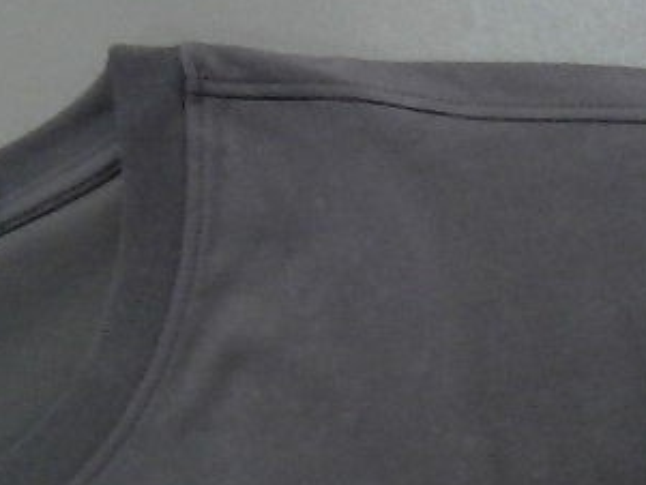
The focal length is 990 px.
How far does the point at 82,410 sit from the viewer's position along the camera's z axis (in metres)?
0.241

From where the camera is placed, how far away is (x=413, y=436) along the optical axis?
0.717ft

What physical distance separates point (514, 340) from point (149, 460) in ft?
0.294

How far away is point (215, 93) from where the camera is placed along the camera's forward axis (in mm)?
253

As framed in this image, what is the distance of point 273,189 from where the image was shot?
0.243m

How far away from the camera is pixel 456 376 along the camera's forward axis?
0.720ft

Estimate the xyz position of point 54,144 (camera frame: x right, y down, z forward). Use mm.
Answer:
(-69, -25, 262)

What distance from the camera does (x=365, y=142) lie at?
240 mm

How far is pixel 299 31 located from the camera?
254 mm

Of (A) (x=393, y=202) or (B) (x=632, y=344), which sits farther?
(A) (x=393, y=202)

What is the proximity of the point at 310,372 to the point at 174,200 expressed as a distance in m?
0.056

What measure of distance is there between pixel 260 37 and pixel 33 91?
0.064m

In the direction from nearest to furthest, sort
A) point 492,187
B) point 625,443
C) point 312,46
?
point 625,443 < point 492,187 < point 312,46

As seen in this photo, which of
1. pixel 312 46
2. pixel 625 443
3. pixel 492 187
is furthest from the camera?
pixel 312 46

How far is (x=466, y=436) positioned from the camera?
0.215 metres

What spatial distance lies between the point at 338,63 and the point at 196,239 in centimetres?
5.6

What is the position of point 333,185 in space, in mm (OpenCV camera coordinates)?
(3, -14, 239)

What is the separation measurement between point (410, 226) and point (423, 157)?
1.7 cm

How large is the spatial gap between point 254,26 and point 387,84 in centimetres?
4.0

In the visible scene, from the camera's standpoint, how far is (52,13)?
10.80 inches

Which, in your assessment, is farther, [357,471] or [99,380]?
[99,380]

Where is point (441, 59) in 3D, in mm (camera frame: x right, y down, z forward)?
(29, -45, 242)
